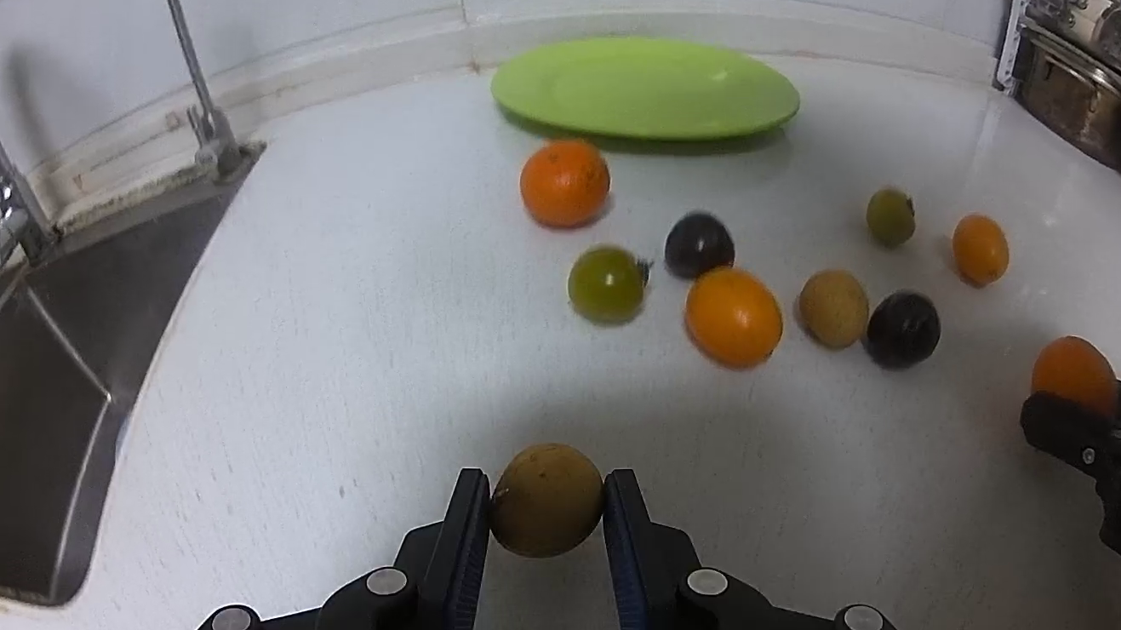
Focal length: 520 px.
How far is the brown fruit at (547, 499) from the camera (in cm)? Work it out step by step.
True span: about 2.6 cm
Opposite edges: (547, 443), (547, 558)
Apparent span = 558 - 443 = 115 px
Depth = focal length * true span / apparent span = 520 * 2.6 / 115 = 11.8 cm
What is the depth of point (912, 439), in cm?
14.5
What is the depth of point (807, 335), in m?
0.180
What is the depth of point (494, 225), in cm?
24.0
